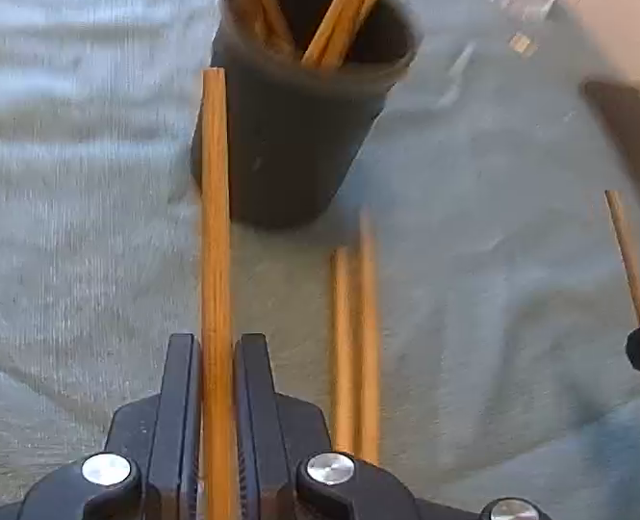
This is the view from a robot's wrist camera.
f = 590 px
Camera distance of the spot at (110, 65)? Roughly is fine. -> 30 centimeters.
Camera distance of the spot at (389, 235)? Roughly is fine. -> 30 centimeters.
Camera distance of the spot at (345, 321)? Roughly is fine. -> 26 centimeters.
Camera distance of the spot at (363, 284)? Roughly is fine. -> 27 centimeters.
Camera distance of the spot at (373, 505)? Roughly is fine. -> 8 centimeters.
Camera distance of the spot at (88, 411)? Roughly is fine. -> 21 centimeters.
